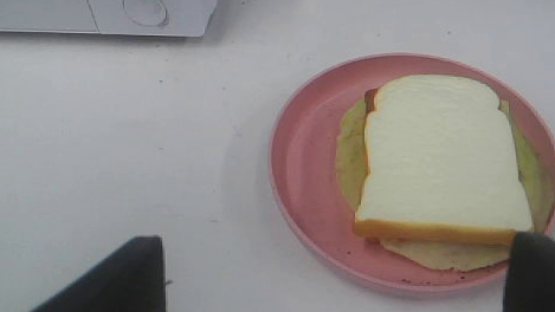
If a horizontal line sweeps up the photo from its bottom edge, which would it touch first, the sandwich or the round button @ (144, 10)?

the sandwich

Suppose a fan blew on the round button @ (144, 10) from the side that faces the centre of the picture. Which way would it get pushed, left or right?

left

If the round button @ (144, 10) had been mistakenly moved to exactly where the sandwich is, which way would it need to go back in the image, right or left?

left

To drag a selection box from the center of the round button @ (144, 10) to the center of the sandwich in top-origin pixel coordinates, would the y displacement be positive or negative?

positive

